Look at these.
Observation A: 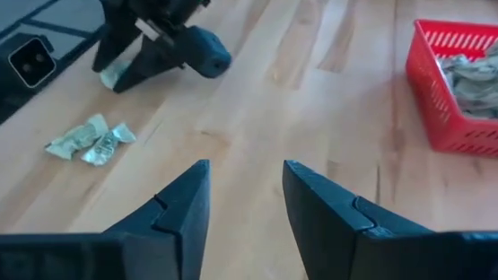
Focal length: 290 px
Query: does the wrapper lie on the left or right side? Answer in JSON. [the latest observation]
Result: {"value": "left"}
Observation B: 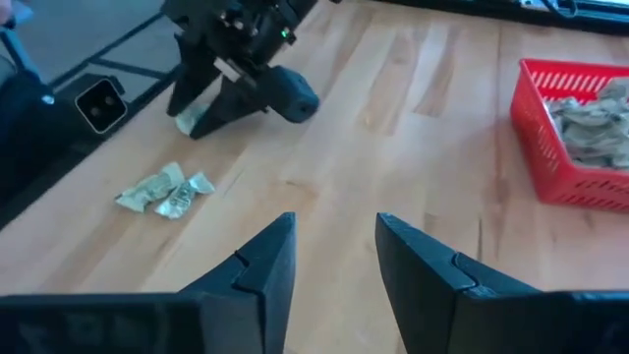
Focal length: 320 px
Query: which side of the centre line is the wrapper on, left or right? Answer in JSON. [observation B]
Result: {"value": "left"}
